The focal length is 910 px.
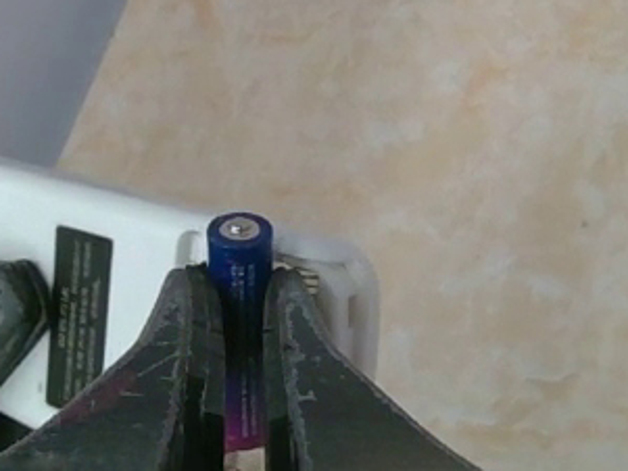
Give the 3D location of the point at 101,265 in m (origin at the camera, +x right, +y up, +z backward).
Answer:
(-0.041, -0.006, -0.172)

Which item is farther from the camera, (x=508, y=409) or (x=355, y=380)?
(x=508, y=409)

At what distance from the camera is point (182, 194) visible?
2.228ft

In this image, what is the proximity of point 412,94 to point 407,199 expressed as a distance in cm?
7.7

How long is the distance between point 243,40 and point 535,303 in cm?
32.9

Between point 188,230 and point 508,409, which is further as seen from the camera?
point 508,409

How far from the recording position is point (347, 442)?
0.081 m

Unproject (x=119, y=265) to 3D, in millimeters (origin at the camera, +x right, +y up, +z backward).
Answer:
(-37, -5, -169)

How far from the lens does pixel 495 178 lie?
0.553 metres

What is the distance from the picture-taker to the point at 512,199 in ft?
1.784

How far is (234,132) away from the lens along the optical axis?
26.62 inches

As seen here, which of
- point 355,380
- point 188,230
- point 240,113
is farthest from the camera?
point 240,113

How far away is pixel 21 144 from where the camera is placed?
80.2 centimetres

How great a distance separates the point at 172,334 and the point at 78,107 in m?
0.774

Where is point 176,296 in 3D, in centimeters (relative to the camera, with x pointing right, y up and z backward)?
(-1.9, -0.8, -12.4)

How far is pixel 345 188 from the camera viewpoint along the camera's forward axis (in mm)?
606

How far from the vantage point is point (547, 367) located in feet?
1.628

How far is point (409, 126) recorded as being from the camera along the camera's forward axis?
0.600 meters

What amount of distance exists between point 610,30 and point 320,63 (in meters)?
0.207

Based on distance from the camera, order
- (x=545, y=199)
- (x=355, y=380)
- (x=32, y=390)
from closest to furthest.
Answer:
(x=355, y=380)
(x=32, y=390)
(x=545, y=199)

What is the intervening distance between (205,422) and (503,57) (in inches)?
20.88

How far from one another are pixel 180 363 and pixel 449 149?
49.2 centimetres

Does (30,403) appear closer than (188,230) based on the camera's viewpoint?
No
